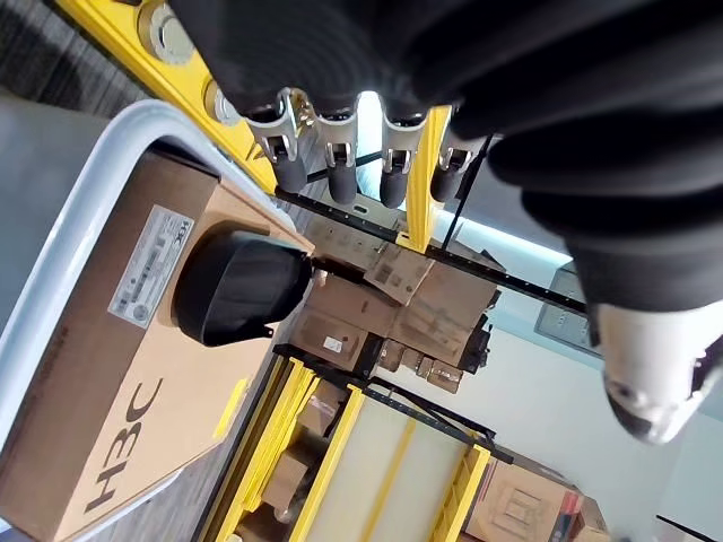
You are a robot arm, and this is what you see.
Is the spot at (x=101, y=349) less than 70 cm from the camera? yes
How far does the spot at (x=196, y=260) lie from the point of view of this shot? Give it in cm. 34.7 cm
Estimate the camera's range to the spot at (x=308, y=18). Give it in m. 0.062 m
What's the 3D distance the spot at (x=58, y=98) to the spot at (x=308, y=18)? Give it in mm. 738 mm
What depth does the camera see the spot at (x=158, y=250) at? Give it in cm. 32.7 cm
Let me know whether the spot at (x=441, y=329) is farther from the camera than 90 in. no
